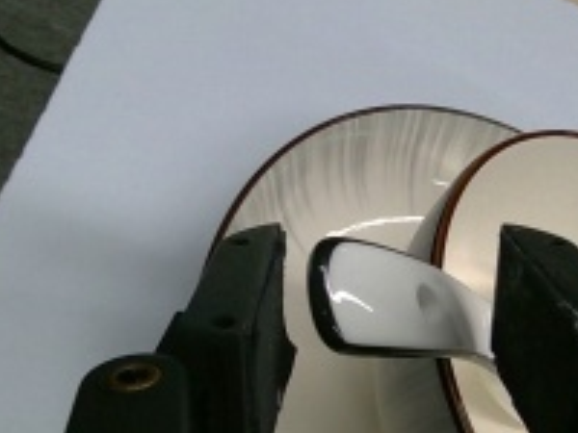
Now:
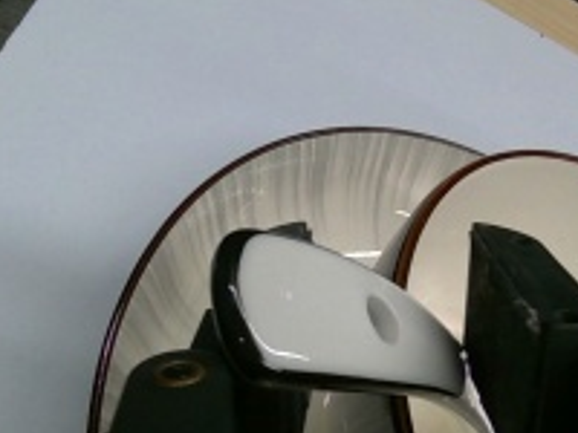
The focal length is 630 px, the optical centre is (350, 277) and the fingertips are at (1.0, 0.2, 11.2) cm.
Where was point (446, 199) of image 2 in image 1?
[476, 178]
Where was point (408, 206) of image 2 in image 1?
[440, 175]
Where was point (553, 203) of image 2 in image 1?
[572, 176]
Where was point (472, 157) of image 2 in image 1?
[500, 131]
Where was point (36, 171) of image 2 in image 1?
[117, 154]
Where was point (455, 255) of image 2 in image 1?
[485, 229]
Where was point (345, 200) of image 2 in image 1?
[383, 171]
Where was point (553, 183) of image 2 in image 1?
[571, 159]
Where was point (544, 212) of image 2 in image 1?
[564, 183]
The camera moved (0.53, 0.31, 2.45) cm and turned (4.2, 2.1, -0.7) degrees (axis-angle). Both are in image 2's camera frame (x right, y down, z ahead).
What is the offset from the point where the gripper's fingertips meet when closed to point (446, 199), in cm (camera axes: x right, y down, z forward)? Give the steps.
Match in image 1: (476, 178)
Lens distortion: small
Corrected for the turn = (476, 178) rotated by (-4.2, -2.1, 0.7) degrees = (452, 227)
Parallax in y = 227 - 199 = 28 px
Pixels from centre = 227 - 277 = -50 px
Depth = (focal length * move down - pixels from centre * move ahead) / parallax = (630 * 0.31 - (-50) * 2.45) / 28 = (195.3 - (-122.5)) / 28 = 317.8 / 28 = 11.3 cm
Right of the camera = (x - centre x) * depth / focal length = (446 - 350) * 11.3 / 630 = 1.7 cm
Down from the camera = (y - centre y) * depth / focal length = (199 - 277) * 11.3 / 630 = -1.4 cm
From the fingertips = (right, down, depth) - fingertips = (1.7, -1.4, 11.3) - (1.0, 0.2, 11.2) = (0.7, -1.6, 0.1) cm
Between the fingers? maybe
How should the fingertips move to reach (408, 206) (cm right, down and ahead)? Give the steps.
Match in image 1: (440, 175)
Lens distortion: small
Corrected for the turn = (440, 175) rotated by (-4.2, -2.1, 0.7) degrees = (417, 223)
Parallax in y = 223 - 206 = 17 px
Pixels from centre = 223 - 277 = -54 px
Depth = (focal length * move down - pixels from centre * move ahead) / parallax = (630 * 0.31 - (-54) * 2.45) / 17 = (195.3 - (-132.3)) / 17 = 327.6 / 17 = 19.3 cm
Right of the camera = (x - centre x) * depth / focal length = (408 - 350) * 19.3 / 630 = 1.8 cm
Down from the camera = (y - centre y) * depth / focal length = (206 - 277) * 19.3 / 630 = -2.2 cm
From the fingertips = (right, down, depth) - fingertips = (1.8, -2.2, 19.3) - (1.0, 0.2, 11.2) = (0.8, -2.4, 8.1) cm
Between the fingers? no
